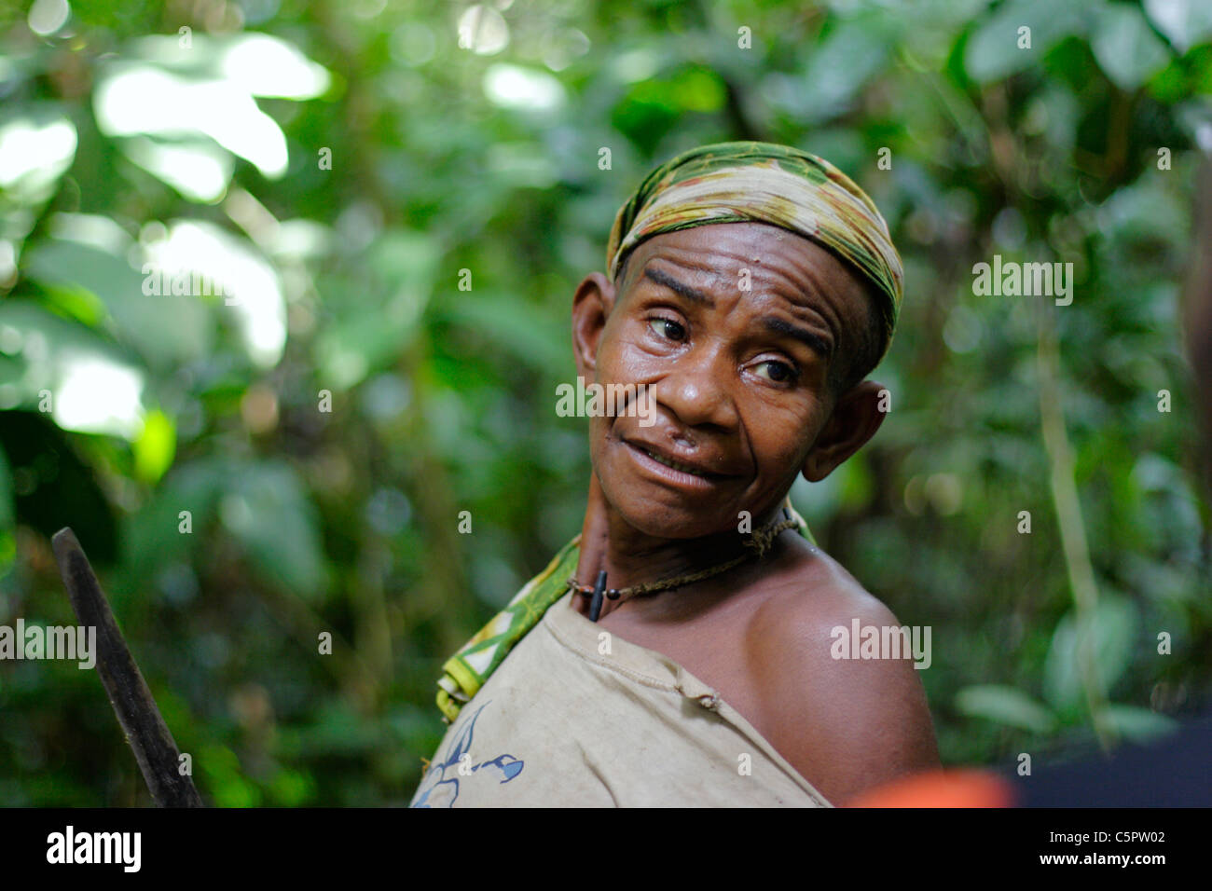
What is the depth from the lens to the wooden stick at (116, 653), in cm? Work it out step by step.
Edges: (53, 535), (181, 808)
True size across the line of sight ≈ 14.5 cm
Apparent size = √((181 − 53)² + (808 − 535)²) = 302 px
Focal length ≈ 2650 px
Distance from the camera = focal length × true size ÷ apparent size = 2650 × 14.5 ÷ 302 = 127.2 cm
